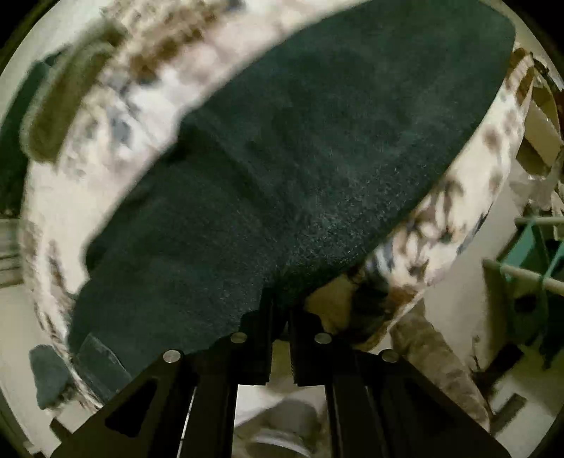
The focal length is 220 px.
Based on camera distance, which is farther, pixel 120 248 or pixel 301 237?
pixel 120 248

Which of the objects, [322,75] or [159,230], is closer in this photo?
[322,75]

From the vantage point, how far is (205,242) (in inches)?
4.78

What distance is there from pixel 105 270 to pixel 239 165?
0.15 meters

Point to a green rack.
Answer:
(529, 267)

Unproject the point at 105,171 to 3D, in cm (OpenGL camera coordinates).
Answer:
(-14.6, 5.6, -13.0)

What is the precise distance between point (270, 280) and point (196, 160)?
0.09 m

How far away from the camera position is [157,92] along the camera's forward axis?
0.372 feet

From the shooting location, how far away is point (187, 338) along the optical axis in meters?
0.12

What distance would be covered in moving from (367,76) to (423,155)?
0.05m

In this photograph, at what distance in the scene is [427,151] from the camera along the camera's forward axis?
0.09 m

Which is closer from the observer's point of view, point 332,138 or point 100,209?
point 332,138

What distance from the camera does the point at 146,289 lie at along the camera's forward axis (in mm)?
134

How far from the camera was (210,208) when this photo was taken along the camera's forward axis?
0.12 m

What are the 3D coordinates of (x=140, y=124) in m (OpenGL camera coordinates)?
(-0.105, 0.086, -0.120)

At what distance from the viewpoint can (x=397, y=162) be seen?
0.292 ft

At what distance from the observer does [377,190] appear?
0.09 m

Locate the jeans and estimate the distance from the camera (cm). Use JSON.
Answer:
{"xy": [300, 158], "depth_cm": 10.3}
